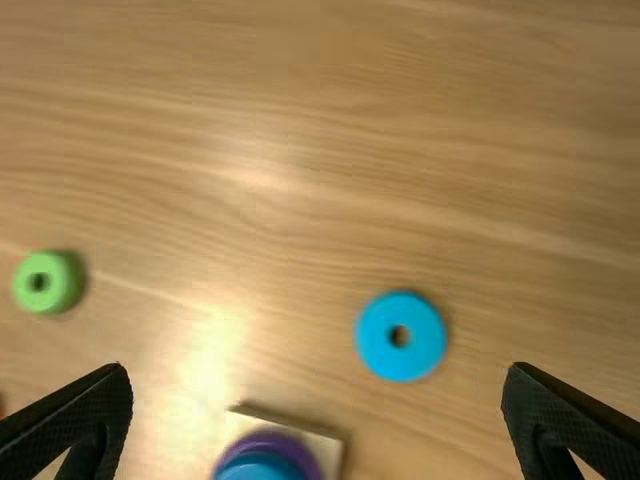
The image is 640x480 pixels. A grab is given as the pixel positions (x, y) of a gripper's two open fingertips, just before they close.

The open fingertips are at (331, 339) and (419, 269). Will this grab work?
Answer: No

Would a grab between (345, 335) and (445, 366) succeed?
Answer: Yes

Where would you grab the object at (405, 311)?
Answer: [[352, 369], [444, 300]]

